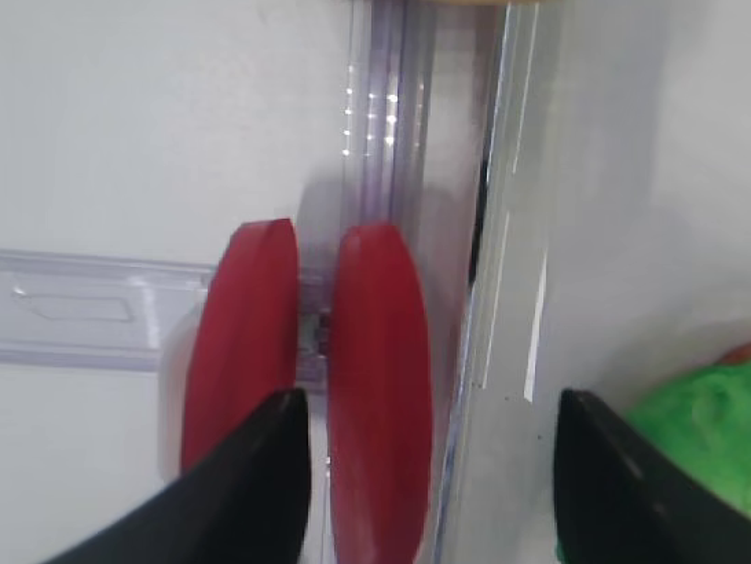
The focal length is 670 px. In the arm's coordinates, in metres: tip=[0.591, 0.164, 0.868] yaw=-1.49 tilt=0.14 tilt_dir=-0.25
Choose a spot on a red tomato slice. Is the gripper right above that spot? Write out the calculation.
Red tomato slice: at (380, 416)
Where the gripper would land: (433, 407)
Error right in the image ≈ -0.010 m
Error up in the image ≈ -0.001 m
Image right, in the arm's axes = (cos(yaw), sin(yaw)) = (cos(-1.49), sin(-1.49)) = (0.081, -0.997)
Image up, in the arm's axes = (-sin(yaw), cos(yaw)) = (0.997, 0.081)
Move = error right × image right + error up × image up = -0.010 × (0.081, -0.997) + (-0.001) × (0.997, 0.081) = (-0.002, 0.010) m
New position = tip + move = (0.591, 0.164) + (-0.002, 0.010) = (0.589, 0.174) m
Length of the move = √((-0.002)² + 0.010²) = 0.010 m
Lined up (within 0.02 m)? 0.010 < 0.02, so yes
